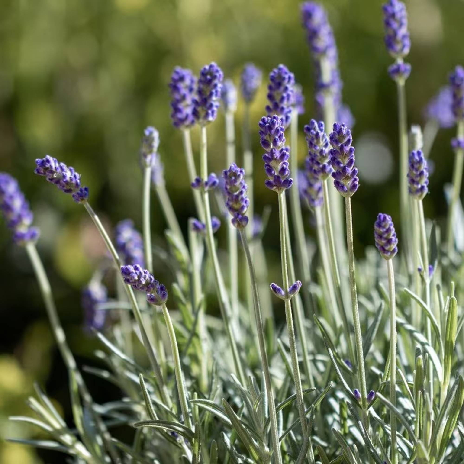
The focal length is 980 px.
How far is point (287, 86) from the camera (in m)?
0.518
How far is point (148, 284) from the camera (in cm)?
44.7
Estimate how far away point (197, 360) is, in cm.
57.5
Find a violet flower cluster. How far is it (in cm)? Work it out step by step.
Pixel: (275, 153)
Edges: (268, 116), (280, 192)
Size in the image = √((280 - 268)² + (192 - 116)²) = 77 px
Actual size ≈ 3.4 cm
Distance from the camera = focal length × actual size / size in the image = 980 × 3.4 / 77 = 43.3 cm
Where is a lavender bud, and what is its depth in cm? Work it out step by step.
Pixel: (343, 160)
Edges: (337, 123), (347, 196)
Size in the image = √((347 - 337)² + (196 - 123)²) = 74 px
Actual size ≈ 3.3 cm
Distance from the camera = focal length × actual size / size in the image = 980 × 3.3 / 74 = 43.7 cm
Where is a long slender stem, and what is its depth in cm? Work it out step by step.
Pixel: (214, 263)
Edges: (201, 128), (244, 384)
Size in the image = √((244 - 201)² + (384 - 128)²) = 260 px
Actual size ≈ 14.0 cm
Distance from the camera = focal length × actual size / size in the image = 980 × 14.0 / 260 = 52.8 cm
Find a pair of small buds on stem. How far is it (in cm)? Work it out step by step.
Pixel: (288, 292)
Edges: (272, 292), (300, 287)
Size in the image = √((300 - 272)² + (292 - 287)²) = 28 px
Actual size ≈ 1.3 cm
Distance from the camera = focal length × actual size / size in the image = 980 × 1.3 / 28 = 45.5 cm
